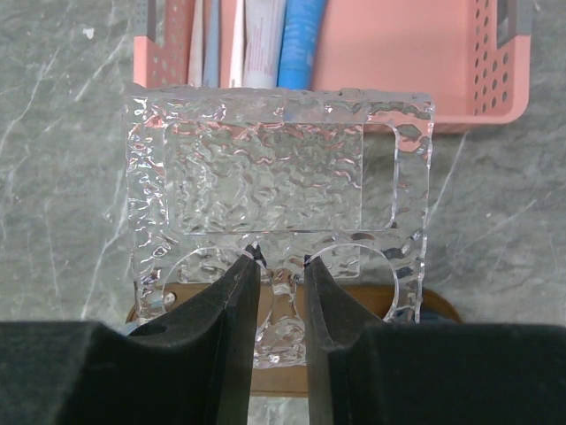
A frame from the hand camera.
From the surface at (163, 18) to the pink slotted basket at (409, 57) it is 22 cm.
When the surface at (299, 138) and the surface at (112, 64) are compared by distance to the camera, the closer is the surface at (299, 138).
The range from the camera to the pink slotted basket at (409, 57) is 36 cm.
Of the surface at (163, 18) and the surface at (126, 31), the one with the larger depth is the surface at (126, 31).
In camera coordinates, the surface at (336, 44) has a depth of 36 cm.
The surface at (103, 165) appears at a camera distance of 39 cm.
